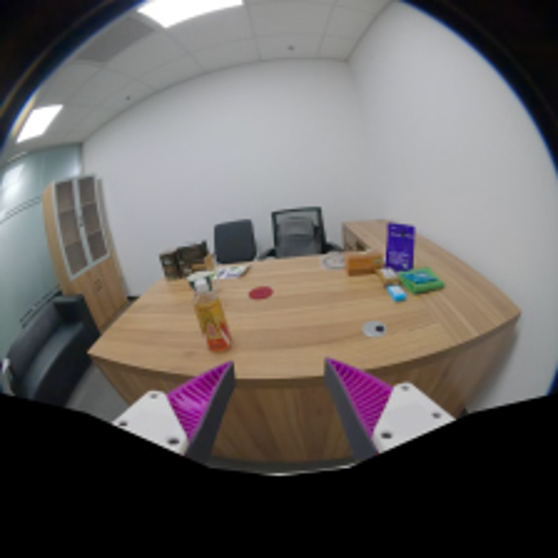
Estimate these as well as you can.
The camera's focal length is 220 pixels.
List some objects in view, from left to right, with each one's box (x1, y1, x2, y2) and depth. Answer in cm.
- orange liquid bottle: [194, 279, 232, 351]; 47.4 cm
- dark gray chair: [214, 219, 257, 264]; 190.6 cm
- red round coaster: [249, 286, 274, 299]; 79.7 cm
- black mesh office chair: [259, 207, 341, 259]; 161.1 cm
- brown box: [344, 252, 384, 277]; 81.0 cm
- wooden cabinet: [344, 227, 366, 252]; 148.0 cm
- purple box: [386, 222, 416, 272]; 75.9 cm
- green packet: [399, 267, 446, 294]; 66.2 cm

